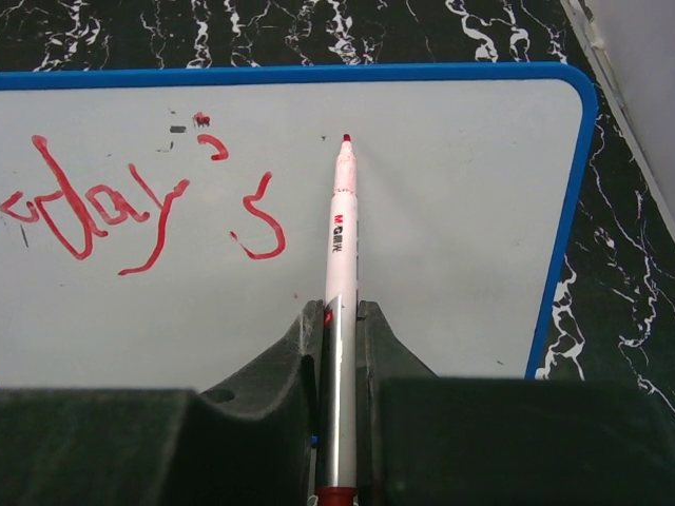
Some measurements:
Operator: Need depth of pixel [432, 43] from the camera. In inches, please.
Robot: Pixel [432, 43] sits about 17.7 in away.
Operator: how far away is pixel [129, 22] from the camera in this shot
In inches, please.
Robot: It's 18.6 in away.
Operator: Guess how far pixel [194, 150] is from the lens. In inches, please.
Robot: 7.5 in, roughly.
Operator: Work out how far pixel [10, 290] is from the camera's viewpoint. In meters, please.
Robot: Approximately 0.222 m.
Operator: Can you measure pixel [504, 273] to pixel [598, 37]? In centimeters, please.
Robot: They're about 40.7 cm apart.
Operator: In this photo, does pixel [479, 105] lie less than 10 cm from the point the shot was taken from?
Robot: no
